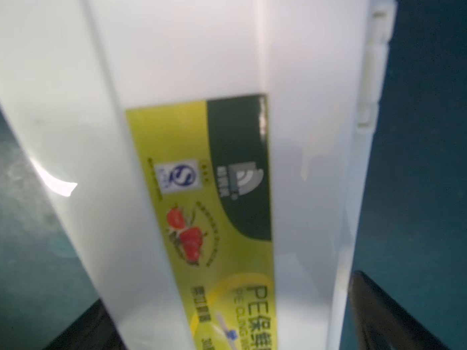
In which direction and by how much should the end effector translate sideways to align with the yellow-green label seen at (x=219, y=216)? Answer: left: 6 mm
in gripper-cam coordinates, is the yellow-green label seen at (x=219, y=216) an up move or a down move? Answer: up
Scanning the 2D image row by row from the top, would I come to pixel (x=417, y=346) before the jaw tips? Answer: no
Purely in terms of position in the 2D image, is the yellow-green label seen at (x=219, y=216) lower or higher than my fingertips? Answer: higher
